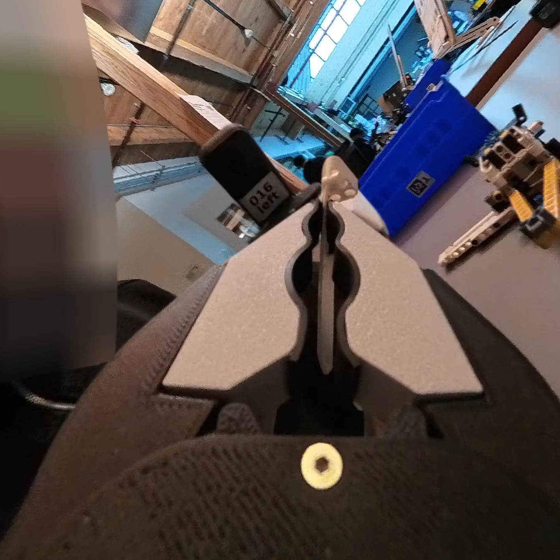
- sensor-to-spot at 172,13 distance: 3.564 m
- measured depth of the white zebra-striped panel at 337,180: 0.139 m
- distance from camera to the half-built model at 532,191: 0.217 m
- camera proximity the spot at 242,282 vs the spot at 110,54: The spot at 242,282
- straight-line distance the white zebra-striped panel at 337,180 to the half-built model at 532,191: 0.178 m
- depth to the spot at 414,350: 0.071 m
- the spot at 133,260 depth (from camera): 4.424 m
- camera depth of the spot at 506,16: 0.887 m
